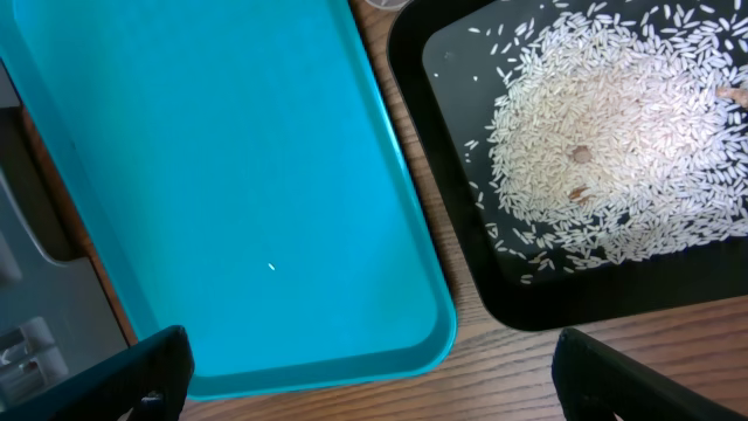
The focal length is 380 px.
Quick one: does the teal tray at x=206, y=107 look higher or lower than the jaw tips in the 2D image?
In the 2D image, the teal tray at x=206, y=107 appears higher than the jaw tips.
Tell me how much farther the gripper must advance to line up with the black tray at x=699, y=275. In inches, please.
It's 4 in.
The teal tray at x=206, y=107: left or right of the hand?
Going by the photo, left.
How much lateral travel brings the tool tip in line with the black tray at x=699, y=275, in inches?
Just about 7 in right.
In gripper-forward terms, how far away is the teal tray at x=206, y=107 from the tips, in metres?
0.22 m ahead.
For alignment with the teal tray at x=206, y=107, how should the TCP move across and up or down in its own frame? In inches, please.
You'd move 5 in left and 1 in up.
